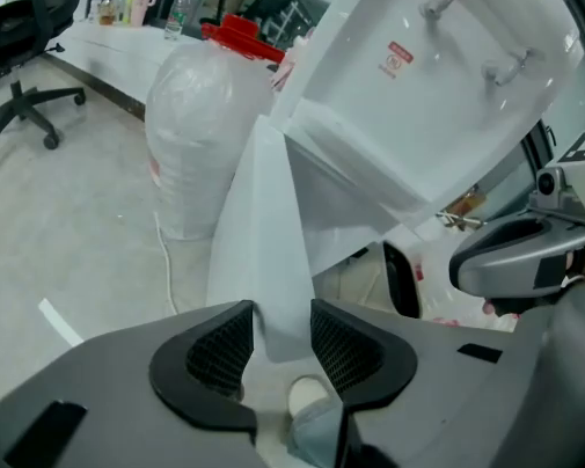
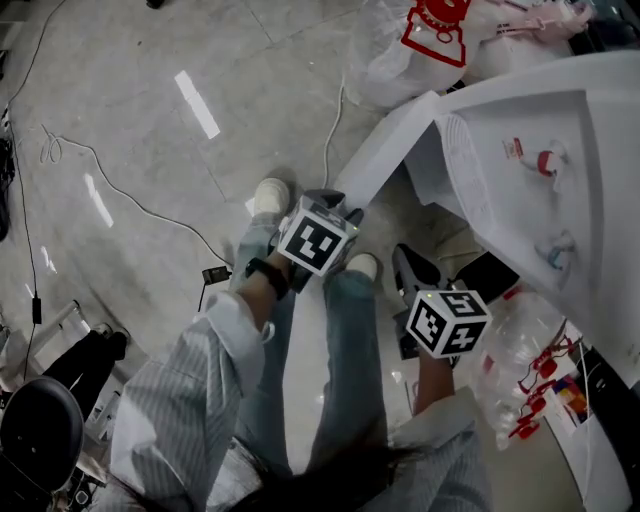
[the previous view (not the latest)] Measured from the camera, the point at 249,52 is 16.7 cm away.
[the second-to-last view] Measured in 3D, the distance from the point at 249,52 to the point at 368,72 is 16.8 cm.
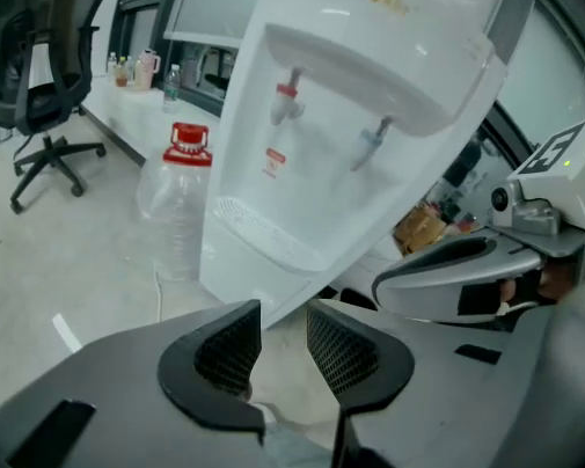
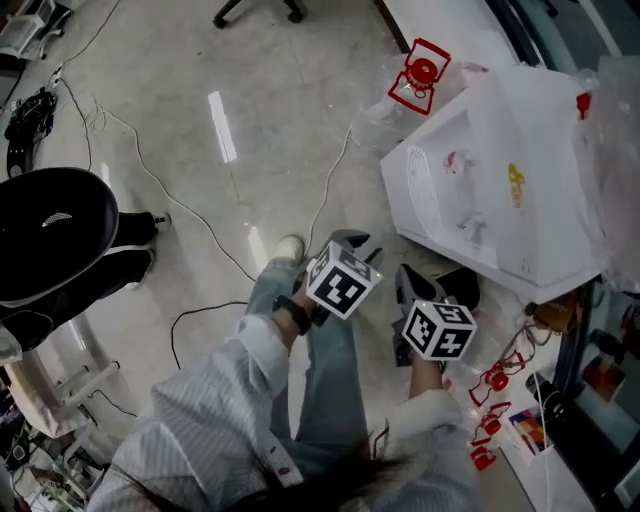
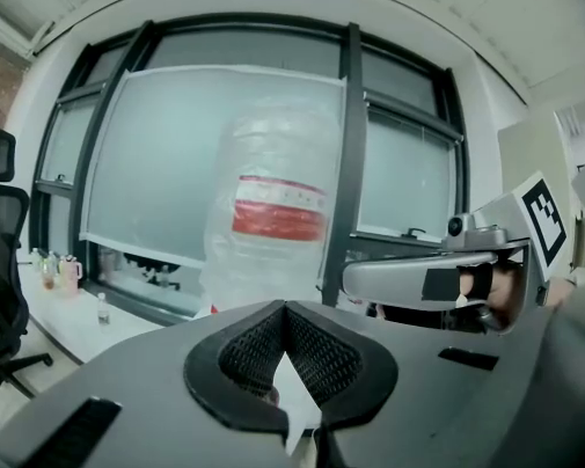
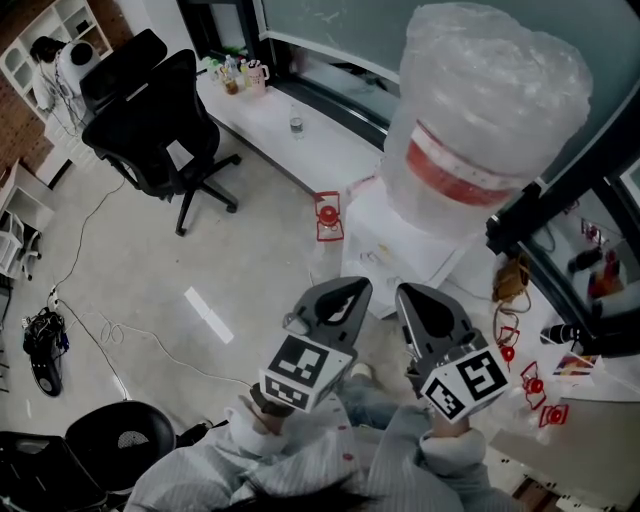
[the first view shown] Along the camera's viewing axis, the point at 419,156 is 21.5 cm out.
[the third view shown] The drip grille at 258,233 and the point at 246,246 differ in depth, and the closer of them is the drip grille at 258,233.
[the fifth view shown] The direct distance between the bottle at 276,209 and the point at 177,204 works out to 82.1 cm.
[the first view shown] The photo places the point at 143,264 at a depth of 37.1 cm.
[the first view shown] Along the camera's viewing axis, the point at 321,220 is 35.9 cm out.
